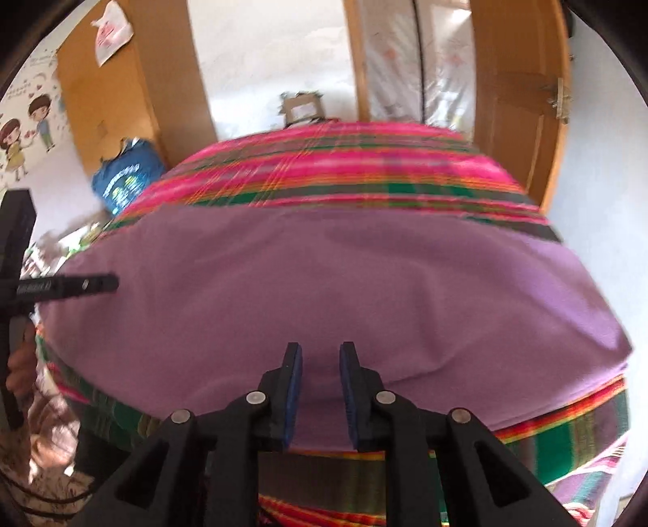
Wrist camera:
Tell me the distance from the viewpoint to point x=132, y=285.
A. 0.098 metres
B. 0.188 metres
B
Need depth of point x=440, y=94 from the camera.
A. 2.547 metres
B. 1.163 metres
B
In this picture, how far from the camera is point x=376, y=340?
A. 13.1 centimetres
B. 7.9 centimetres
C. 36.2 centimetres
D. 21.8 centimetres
A
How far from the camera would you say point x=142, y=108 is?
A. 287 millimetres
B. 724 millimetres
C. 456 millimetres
B
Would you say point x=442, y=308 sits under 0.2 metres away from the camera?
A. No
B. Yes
B
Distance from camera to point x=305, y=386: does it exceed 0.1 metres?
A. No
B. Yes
B
